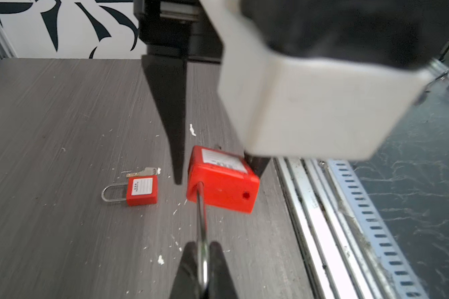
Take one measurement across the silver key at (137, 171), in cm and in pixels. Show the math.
Actual span ~ 5.3 cm
Edges: (126, 173), (157, 170)
Apparent span = sqrt((157 - 126)**2 + (173 - 170)**2) = 31 px
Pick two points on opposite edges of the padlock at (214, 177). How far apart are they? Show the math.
Actual span ~ 4.0 cm
Edges: (188, 172), (258, 186)
Apparent span = sqrt((258 - 188)**2 + (186 - 172)**2) = 71 px
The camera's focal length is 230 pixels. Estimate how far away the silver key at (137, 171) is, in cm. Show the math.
Distance from the camera = focal length * actual span / apparent span = 230 * 5.3 / 31 = 39.3 cm
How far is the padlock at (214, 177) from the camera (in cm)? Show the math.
Distance from the camera = focal length * actual span / apparent span = 230 * 4.0 / 71 = 13.0 cm
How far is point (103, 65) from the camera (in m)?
0.64
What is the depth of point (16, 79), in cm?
58.7
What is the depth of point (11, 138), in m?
0.45
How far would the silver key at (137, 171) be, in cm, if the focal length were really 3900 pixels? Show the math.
Distance from the camera = focal length * actual span / apparent span = 3900 * 5.3 / 31 = 666.8 cm
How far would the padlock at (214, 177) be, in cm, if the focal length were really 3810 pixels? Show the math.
Distance from the camera = focal length * actual span / apparent span = 3810 * 4.0 / 71 = 214.6 cm
